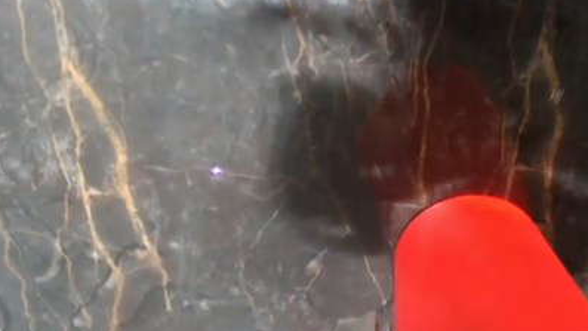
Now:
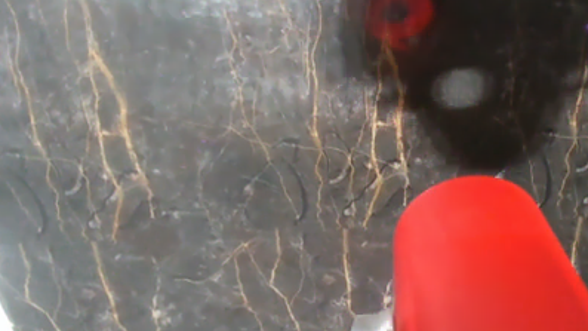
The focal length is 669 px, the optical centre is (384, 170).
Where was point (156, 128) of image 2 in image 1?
[173, 182]
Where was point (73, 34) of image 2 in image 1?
[34, 38]
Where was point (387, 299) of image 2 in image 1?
out of view
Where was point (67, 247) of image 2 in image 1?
out of view
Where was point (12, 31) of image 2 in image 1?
out of view
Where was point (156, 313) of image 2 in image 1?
out of view
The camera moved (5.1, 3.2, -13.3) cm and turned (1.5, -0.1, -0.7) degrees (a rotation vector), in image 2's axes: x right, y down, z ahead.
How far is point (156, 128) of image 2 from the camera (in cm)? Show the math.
Match in image 1: (173, 182)
Lens distortion: small
Without the rotation = (173, 182) rotated by (-1.5, 0.1, 0.7) degrees = (174, 197)
Shift in y = 197 − 128 = 69 px
Pixels from centre = 197 − 170 = 27 px
Depth = (focal length × move down − pixels from centre × move ahead) ÷ shift = (669 × 3.2 − 27 × (-13.3)) ÷ 69 = (2140.8 − (-359.1)) ÷ 69 = 2499.9 ÷ 69 = 36.2 cm
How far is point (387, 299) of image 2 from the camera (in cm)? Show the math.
Match in image 1: out of view, so can't triangulate
Depth ≈ 43.9 cm
